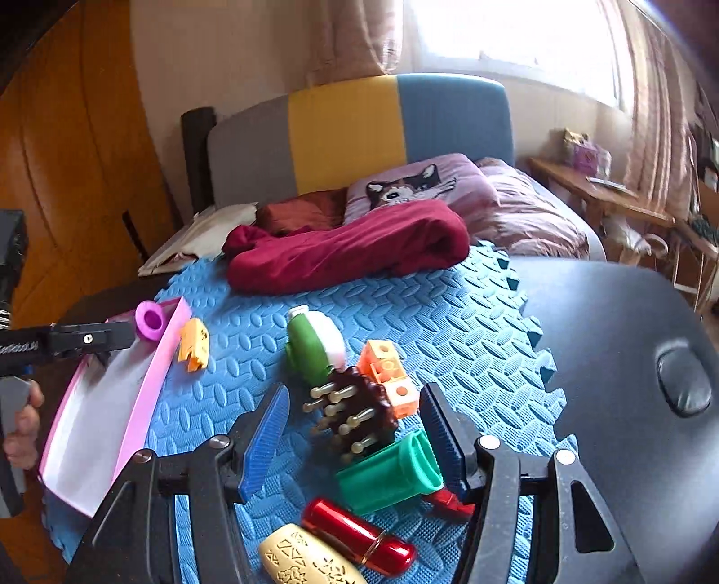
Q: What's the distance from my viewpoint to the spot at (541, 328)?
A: About 24.3cm from the camera.
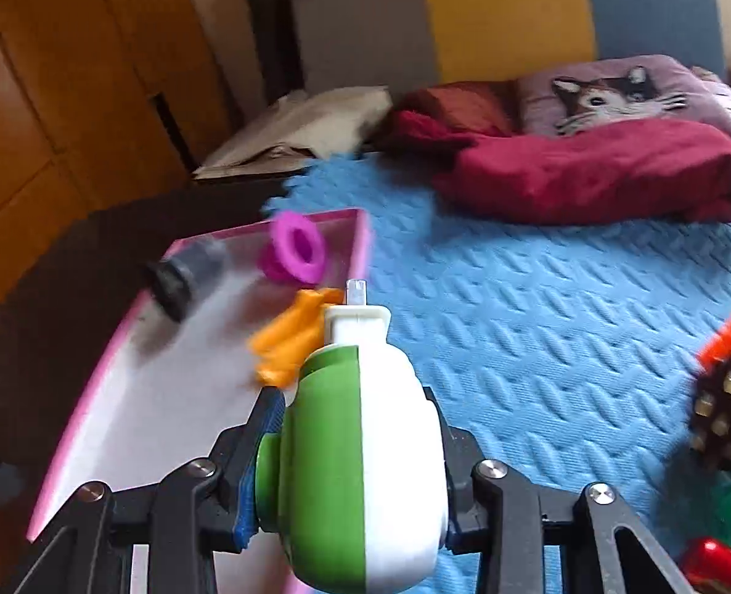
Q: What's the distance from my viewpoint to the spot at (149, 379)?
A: About 25.0cm from the camera.
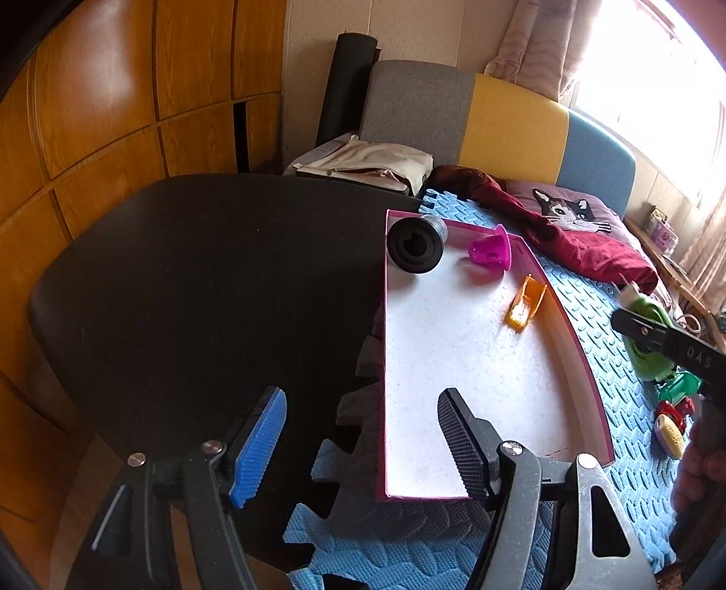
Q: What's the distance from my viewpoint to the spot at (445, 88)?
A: About 69.6cm from the camera.
